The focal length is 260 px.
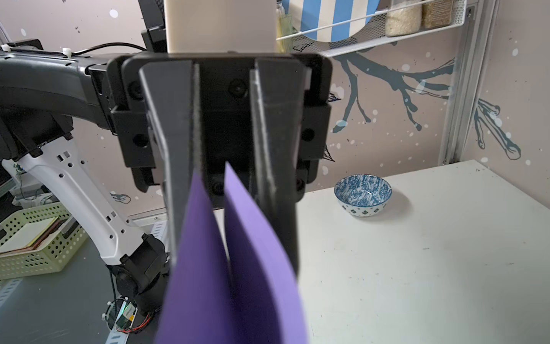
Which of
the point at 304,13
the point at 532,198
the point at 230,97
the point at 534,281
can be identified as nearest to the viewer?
the point at 230,97

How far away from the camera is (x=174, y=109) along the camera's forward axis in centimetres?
8.1

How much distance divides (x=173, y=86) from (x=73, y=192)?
1.218 feet

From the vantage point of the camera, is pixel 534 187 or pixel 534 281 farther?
pixel 534 187

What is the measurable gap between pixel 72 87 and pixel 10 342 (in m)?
0.576

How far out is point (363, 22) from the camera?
21.45 inches

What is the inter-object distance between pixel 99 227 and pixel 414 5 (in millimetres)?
652

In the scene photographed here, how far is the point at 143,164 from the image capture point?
4.75 inches

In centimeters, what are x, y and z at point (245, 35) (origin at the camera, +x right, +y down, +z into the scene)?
(-1.4, -5.5, 11.3)

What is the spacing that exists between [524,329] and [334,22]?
0.558m

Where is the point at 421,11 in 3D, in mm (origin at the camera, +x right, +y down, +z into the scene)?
(271, -281, 529)

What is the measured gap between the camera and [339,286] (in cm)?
47.1

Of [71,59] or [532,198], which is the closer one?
[71,59]

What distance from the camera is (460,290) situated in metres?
0.440

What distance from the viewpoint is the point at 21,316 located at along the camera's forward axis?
1.654 feet

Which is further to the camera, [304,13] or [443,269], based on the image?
[304,13]

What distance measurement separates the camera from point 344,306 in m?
0.441

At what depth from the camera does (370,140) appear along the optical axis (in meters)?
0.752

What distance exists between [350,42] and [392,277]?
1.468ft

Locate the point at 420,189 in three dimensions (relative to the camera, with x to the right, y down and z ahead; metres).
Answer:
(0.344, 0.041, 0.657)

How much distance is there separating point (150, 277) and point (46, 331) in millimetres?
283

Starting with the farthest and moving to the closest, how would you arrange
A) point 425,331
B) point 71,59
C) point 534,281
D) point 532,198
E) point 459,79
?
point 459,79 → point 532,198 → point 534,281 → point 425,331 → point 71,59

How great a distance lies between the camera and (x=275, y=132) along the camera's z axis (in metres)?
0.080
